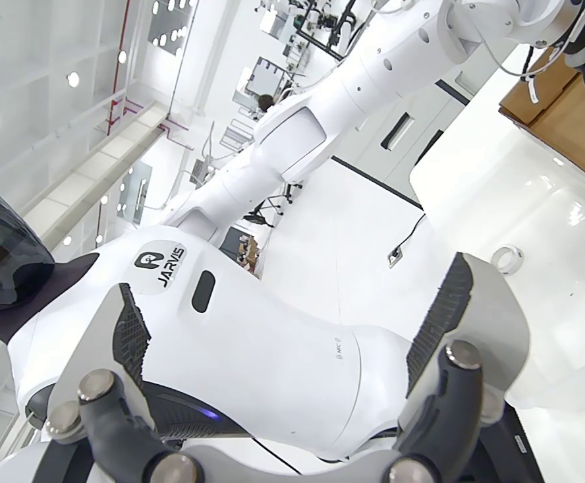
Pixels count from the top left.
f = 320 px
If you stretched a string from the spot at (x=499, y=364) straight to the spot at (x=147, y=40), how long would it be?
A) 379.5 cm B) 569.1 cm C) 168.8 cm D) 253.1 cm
B) 569.1 cm
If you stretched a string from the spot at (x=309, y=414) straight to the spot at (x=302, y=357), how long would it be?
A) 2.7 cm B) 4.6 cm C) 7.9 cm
C) 7.9 cm
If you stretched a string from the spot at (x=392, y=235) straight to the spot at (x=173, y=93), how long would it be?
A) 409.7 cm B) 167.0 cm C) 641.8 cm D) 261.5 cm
A) 409.7 cm
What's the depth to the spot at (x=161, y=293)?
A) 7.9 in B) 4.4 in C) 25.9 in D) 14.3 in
D) 14.3 in
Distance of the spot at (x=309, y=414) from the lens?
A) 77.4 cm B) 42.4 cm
B) 42.4 cm
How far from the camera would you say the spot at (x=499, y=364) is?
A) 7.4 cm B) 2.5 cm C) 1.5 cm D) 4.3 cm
A) 7.4 cm
